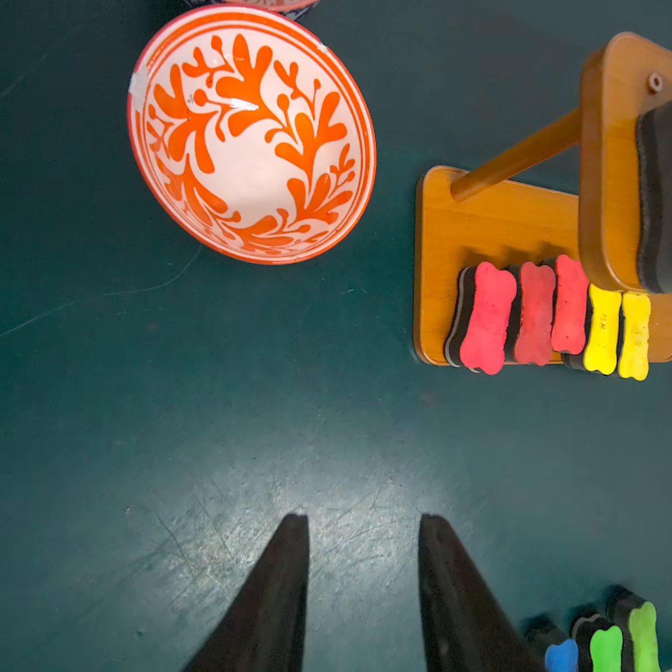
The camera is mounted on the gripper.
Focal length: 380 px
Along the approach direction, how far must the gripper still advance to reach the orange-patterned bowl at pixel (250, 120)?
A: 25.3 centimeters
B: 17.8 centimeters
B
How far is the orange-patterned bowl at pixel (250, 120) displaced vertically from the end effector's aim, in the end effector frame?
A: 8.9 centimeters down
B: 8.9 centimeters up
B
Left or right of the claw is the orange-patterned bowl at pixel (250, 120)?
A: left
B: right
A
